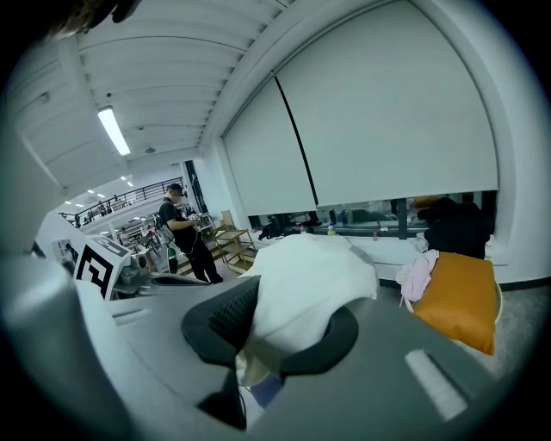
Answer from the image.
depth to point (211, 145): 2.5 m
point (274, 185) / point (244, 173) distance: 0.8 m
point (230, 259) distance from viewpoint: 2.4 m
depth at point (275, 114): 1.4 m
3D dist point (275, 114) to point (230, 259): 2.5 m
